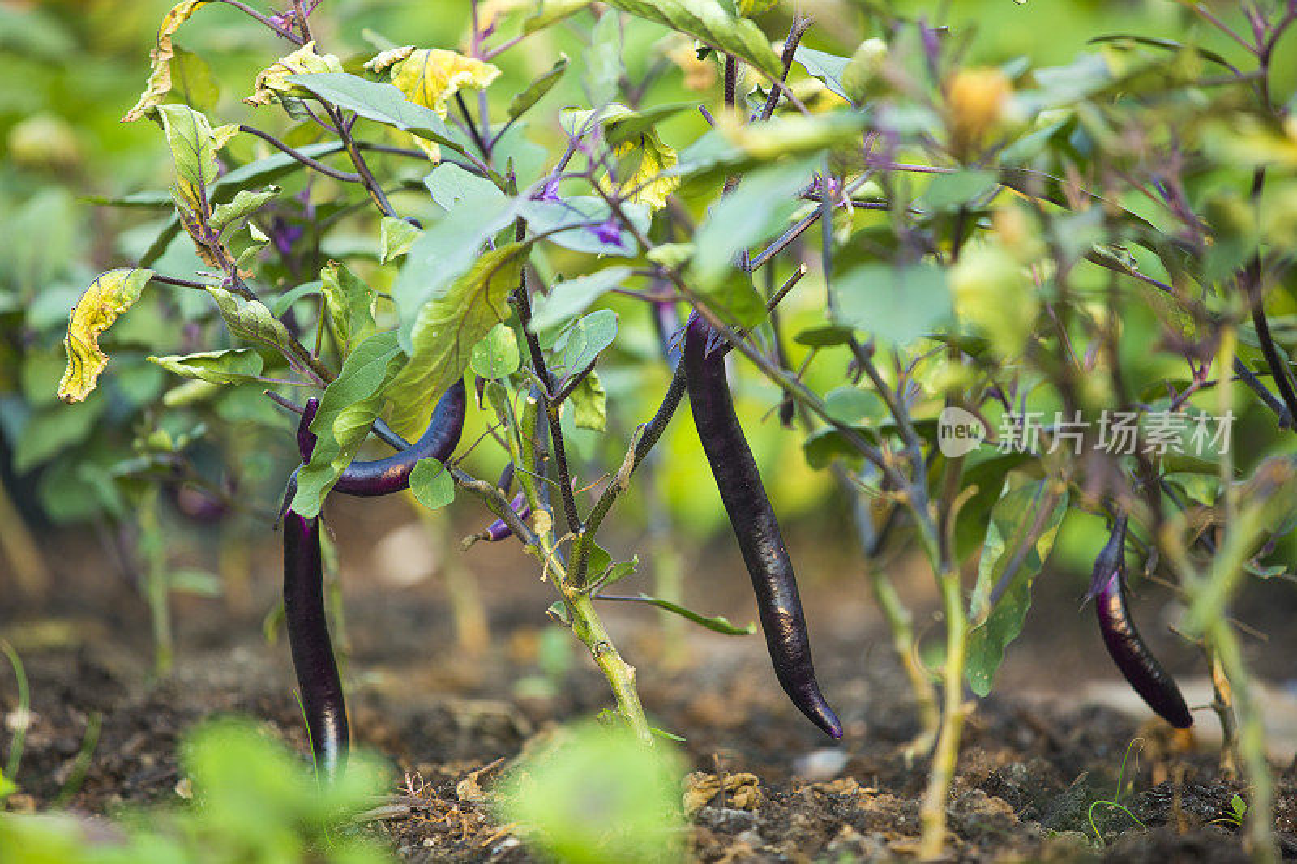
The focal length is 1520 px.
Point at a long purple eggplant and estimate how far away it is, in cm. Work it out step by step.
Pixel: (753, 524)
Opposite edges: (691, 316), (830, 735)
Size in the image = sqrt((830 - 691)**2 + (735 - 316)**2) = 441 px
Actual size ~ 24.7 cm
Distance = focal length * actual size / size in the image = 1520 * 24.7 / 441 = 85.1 cm
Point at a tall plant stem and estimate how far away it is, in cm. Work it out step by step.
Pixel: (949, 718)
Opposite edges: (933, 858), (958, 573)
Size in the image = sqrt((958 - 933)**2 + (858 - 573)**2) = 286 px
Actual size ~ 13.5 cm
Distance = focal length * actual size / size in the image = 1520 * 13.5 / 286 = 71.7 cm
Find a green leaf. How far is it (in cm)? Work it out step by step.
Pixel: (994, 568)
Opposite edges: (973, 691), (1041, 480)
Size in the image = sqrt((1041 - 973)**2 + (691 - 480)**2) = 222 px
Actual size ~ 12.8 cm
Distance = focal length * actual size / size in the image = 1520 * 12.8 / 222 = 87.6 cm
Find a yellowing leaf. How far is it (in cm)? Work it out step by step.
Pixel: (454, 333)
Opposite edges: (391, 423), (522, 242)
Size in the image = sqrt((522 - 391)**2 + (423 - 242)**2) = 223 px
Actual size ~ 11.4 cm
Distance = focal length * actual size / size in the image = 1520 * 11.4 / 223 = 77.7 cm
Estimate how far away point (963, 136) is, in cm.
68.8
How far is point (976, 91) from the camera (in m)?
0.670
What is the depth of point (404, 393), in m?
0.795
